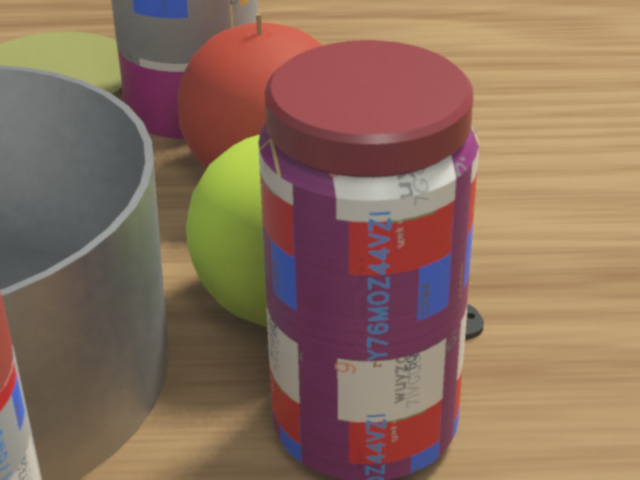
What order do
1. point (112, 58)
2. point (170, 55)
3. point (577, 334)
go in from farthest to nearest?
point (112, 58) > point (170, 55) > point (577, 334)

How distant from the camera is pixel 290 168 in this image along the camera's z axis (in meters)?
0.37

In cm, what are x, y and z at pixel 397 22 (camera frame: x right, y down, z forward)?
(4.8, -13.5, 74.7)

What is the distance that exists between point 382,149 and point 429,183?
2.1 centimetres

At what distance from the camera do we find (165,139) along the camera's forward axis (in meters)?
0.64

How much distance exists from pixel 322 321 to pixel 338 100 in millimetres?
73

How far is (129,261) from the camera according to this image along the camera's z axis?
42.1 centimetres

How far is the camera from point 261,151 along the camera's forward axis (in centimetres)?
38.2

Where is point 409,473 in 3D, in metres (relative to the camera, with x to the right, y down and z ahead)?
(0.032, 0.084, 0.433)

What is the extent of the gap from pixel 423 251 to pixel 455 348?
2.16 inches

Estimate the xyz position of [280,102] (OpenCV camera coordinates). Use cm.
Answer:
(-1.2, -4.2, 36.8)

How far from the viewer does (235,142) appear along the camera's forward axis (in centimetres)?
55.3

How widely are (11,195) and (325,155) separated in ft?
0.74

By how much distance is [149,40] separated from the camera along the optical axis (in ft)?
1.99

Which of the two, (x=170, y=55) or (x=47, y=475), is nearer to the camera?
(x=47, y=475)

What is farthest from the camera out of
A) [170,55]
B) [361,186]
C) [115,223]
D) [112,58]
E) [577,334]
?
[112,58]

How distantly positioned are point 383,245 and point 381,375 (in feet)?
0.18

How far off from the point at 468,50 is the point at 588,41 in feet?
0.24

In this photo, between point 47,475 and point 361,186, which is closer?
point 361,186

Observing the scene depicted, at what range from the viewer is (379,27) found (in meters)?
0.74

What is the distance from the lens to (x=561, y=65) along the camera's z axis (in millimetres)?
698

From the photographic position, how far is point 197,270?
0.49m

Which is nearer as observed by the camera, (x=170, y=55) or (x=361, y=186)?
(x=361, y=186)
